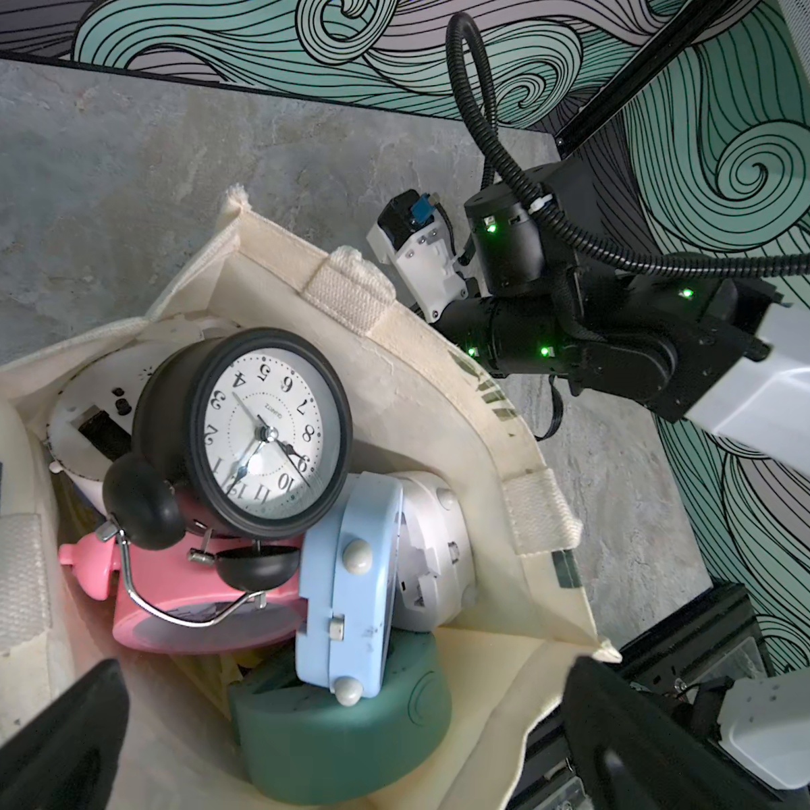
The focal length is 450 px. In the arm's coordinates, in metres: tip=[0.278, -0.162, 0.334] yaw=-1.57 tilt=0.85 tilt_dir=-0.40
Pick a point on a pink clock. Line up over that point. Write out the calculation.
Pink clock: pixel (181, 586)
Spot straight below the gripper: (229, 610)
Gap right in the picture ≈ -0.023 m
Gap up in the picture ≈ 0.011 m
Picture right, in the arm's axes = (cos(yaw), sin(yaw)) = (cos(-1.57), sin(-1.57)) = (0.001, -1.000)
Picture up, in the arm's axes = (-sin(yaw), cos(yaw)) = (1.000, 0.001)
Move = gap right * picture right + gap up * picture up = -0.023 * (0.001, -1.000) + 0.011 * (1.000, 0.001) = (0.011, 0.023) m
New position = tip + move = (0.278, -0.162) + (0.011, 0.023) = (0.289, -0.139) m
Length of the move = sqrt(0.011^2 + 0.023^2) = 0.025 m
Already lined up (within 0.02 m)? 0.025 >= 0.02, so no
